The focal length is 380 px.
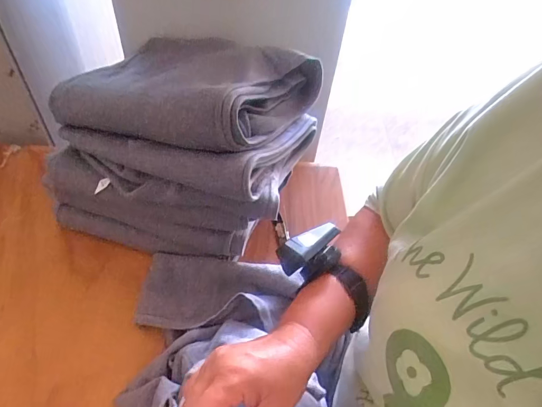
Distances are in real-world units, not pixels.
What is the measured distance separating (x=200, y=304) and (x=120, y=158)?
22.7 cm

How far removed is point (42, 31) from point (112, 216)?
0.597 meters

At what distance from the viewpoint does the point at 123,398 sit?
0.471 metres

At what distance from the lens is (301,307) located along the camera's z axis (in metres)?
0.334

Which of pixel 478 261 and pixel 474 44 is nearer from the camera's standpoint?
pixel 478 261

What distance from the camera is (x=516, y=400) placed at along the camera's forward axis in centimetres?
20.6

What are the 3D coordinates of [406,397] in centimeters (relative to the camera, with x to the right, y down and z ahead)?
(9.3, 13.3, 26.0)

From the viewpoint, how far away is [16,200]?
650mm

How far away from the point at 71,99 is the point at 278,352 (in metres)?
0.435

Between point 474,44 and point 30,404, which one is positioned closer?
point 30,404

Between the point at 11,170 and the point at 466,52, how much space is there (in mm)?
917

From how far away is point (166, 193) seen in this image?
1.619ft

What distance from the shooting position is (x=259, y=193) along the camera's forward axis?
491mm

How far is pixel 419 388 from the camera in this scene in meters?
0.251

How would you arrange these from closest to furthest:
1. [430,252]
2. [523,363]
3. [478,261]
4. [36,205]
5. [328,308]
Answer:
[523,363], [478,261], [430,252], [328,308], [36,205]

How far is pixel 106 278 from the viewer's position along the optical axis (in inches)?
23.50

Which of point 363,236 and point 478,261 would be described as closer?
point 478,261

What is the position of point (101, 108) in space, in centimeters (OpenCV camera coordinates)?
(-22.2, -12.5, 49.9)

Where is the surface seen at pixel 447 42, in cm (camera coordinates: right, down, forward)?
(36.0, -32.9, 77.6)

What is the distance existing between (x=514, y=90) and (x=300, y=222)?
47.0cm

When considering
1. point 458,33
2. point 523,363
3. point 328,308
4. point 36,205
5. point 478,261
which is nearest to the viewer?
point 523,363

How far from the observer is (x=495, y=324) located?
220mm

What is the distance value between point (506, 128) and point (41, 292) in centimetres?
62.0
